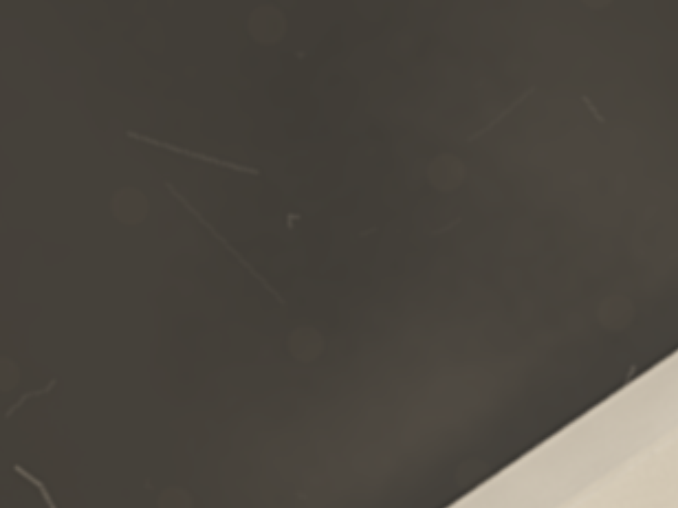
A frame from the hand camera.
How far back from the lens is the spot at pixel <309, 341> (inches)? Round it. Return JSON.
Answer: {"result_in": 8}
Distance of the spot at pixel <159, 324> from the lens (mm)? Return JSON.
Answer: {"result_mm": 195}
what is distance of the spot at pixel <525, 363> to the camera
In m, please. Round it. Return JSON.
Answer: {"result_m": 0.19}
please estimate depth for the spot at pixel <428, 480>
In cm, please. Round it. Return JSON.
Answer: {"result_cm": 20}
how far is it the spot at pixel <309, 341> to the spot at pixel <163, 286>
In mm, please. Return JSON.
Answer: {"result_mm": 28}
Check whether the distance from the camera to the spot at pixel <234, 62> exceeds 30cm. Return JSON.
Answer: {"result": false}
